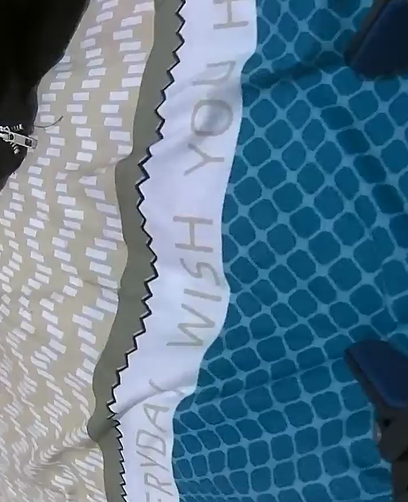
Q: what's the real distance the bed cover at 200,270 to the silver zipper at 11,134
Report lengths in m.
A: Roughly 0.158 meters in a straight line.
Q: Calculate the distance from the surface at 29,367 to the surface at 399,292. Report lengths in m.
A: It's about 0.229 meters.
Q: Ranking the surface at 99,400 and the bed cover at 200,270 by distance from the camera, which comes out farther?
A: The surface at 99,400, I'd say.
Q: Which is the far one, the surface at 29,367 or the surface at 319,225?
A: My answer is the surface at 29,367.
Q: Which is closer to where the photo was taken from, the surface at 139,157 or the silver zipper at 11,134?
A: The surface at 139,157 is nearer.
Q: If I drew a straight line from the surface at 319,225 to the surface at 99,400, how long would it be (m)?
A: About 0.153 meters, straight-line.
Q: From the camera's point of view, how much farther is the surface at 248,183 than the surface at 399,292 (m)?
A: That's about 0.030 meters.
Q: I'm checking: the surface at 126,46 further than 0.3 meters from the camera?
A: No
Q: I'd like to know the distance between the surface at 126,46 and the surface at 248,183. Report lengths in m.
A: About 0.099 meters, straight-line.
